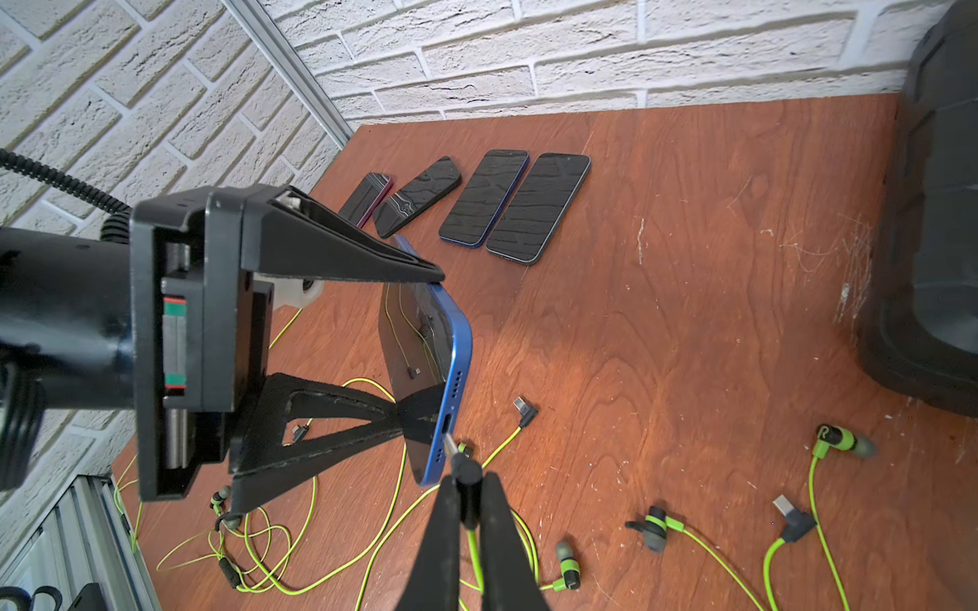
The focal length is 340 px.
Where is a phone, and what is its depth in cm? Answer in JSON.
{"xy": [535, 213], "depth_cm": 39.4}
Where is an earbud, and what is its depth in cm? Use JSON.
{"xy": [837, 438], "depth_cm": 20.0}
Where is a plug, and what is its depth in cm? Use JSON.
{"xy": [799, 520], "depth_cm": 19.5}
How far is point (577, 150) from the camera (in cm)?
42.4
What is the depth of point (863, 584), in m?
0.180
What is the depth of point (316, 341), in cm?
45.2
